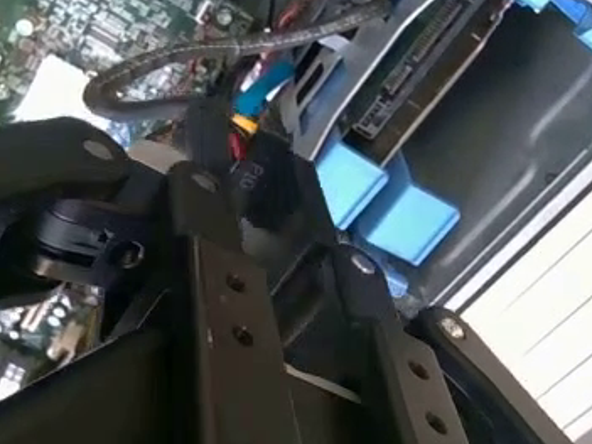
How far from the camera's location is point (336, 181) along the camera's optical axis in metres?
0.23

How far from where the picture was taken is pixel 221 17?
32.6 centimetres

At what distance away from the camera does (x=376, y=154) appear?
0.22 m

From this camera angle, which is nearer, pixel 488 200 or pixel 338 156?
pixel 338 156

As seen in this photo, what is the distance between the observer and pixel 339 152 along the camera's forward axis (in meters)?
0.22

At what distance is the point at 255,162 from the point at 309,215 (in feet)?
0.08

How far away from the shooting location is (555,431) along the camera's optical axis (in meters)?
0.11

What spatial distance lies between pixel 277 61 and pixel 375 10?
0.06 metres

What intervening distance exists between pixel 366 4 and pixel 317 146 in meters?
0.05

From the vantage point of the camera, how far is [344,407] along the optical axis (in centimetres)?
9.4

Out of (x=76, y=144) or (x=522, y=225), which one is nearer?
(x=76, y=144)

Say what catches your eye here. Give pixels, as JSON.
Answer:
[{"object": "disk wire", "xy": [252, 105]}]

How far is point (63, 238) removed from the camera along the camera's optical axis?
0.10m

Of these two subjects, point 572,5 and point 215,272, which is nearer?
point 215,272

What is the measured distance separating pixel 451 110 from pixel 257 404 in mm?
249

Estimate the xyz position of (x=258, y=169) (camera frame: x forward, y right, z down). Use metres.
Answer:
(0.152, -0.009, -0.012)

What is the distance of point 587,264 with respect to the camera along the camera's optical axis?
1.453ft

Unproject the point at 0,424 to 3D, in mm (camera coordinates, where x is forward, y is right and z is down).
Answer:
(65, -29, 20)
